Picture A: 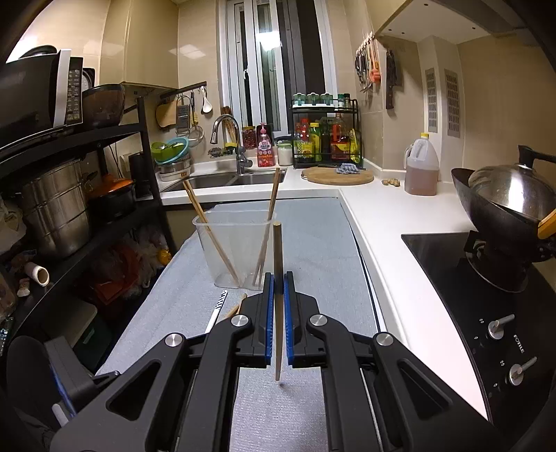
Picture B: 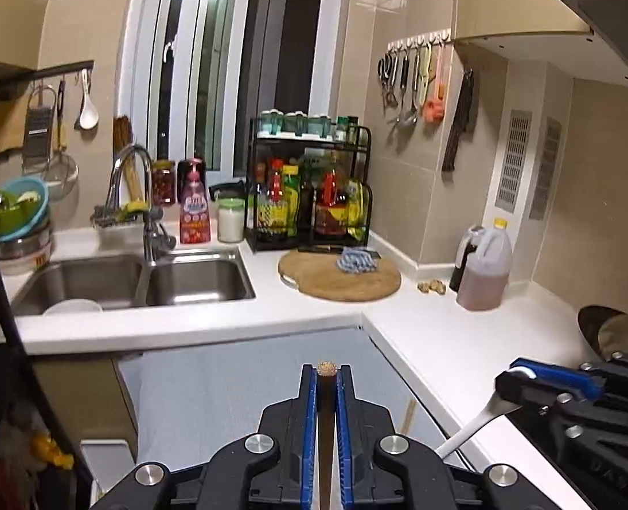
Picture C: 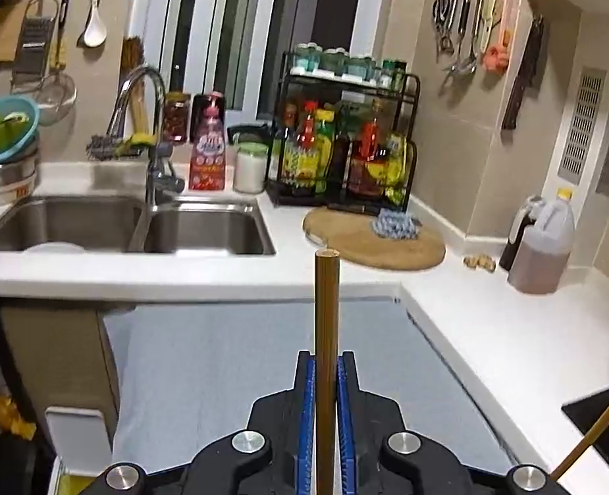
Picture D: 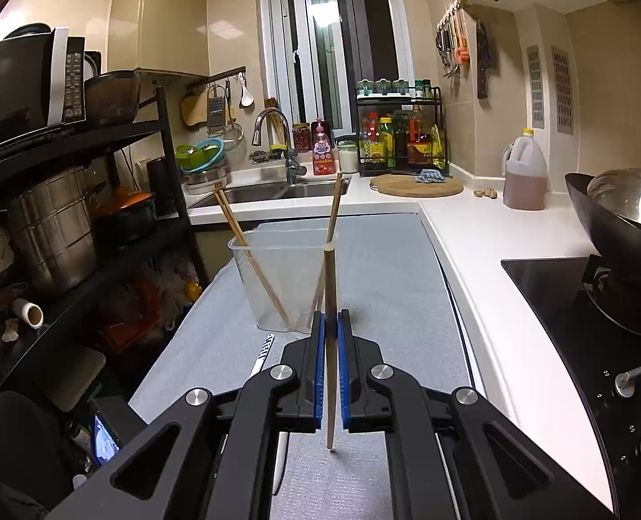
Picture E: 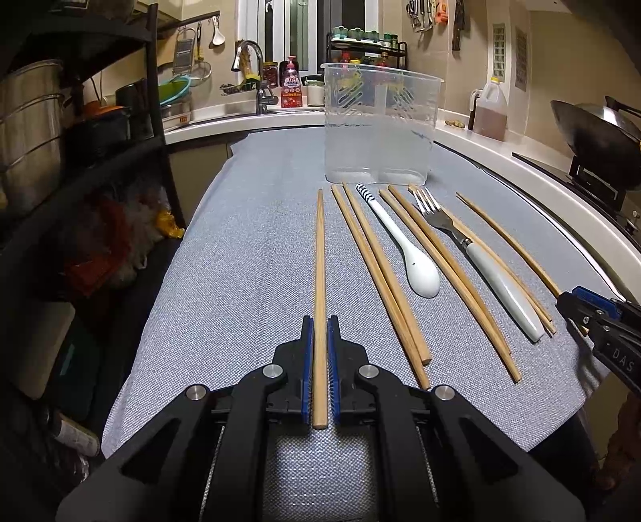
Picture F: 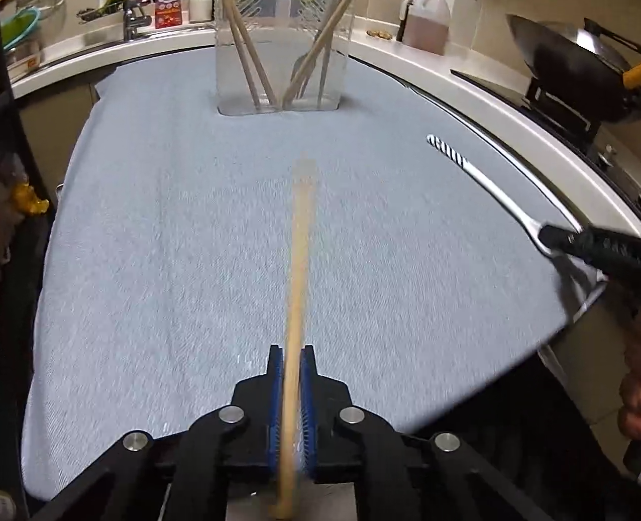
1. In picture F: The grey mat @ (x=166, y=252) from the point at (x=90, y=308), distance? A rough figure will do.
My estimate is 54 mm.
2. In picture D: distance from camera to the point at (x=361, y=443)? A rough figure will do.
Somewhere near 243 mm.
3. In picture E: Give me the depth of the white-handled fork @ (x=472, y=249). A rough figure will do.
177 mm from the camera.
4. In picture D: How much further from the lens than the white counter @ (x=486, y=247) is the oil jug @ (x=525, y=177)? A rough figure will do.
That's about 123 mm.
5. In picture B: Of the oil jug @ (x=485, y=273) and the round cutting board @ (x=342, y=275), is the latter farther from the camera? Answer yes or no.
Yes.
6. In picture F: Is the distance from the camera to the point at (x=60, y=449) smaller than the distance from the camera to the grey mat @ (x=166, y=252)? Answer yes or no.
Yes.
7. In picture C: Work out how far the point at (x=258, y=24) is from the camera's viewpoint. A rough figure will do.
1117 mm, roughly.
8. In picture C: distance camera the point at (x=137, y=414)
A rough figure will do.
Maybe 467 mm.
